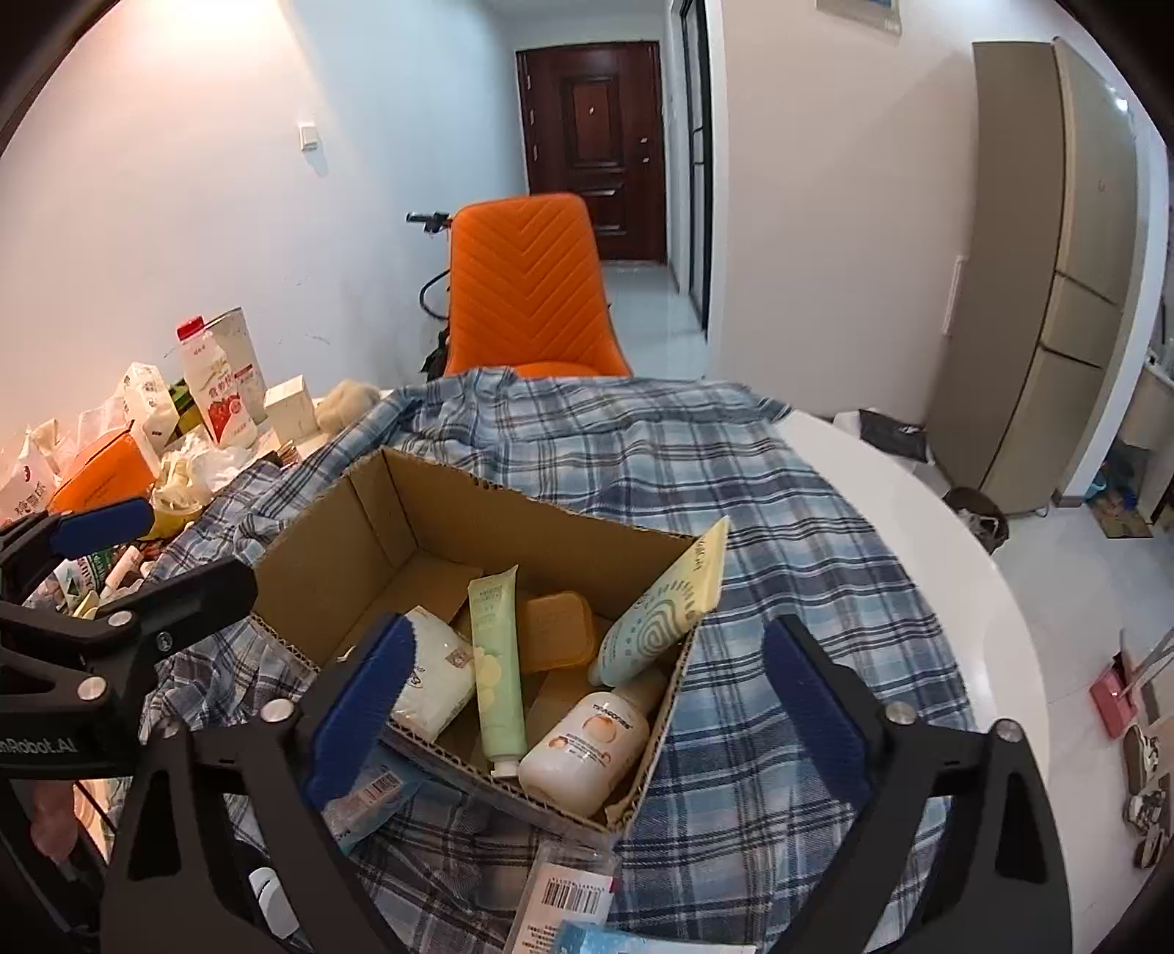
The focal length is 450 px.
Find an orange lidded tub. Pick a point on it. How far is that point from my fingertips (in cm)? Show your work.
Where the fingertips would meet: pixel (589, 614), depth ~ 12.9 cm
Orange lidded tub: pixel (558, 632), depth ~ 23.2 cm
Ahead = object depth - fingertip depth = 23.2 - 12.9 = 10.3 cm
Right of the fingertips ~ -1.5 cm
Down from the fingertips ~ 3.9 cm
Total distance = sqrt(ahead**2 + right**2 + down**2) = sqrt(10.3**2 + (-1.5)**2 + 3.9**2) = 11.1 cm
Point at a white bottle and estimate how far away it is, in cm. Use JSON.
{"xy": [588, 745], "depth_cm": 16.7}
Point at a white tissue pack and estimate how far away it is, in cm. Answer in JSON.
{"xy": [434, 672], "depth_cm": 20.4}
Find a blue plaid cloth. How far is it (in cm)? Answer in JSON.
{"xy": [771, 529], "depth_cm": 32.4}
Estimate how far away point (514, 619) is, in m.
0.231
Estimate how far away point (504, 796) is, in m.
0.123
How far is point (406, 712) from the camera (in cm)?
17.8
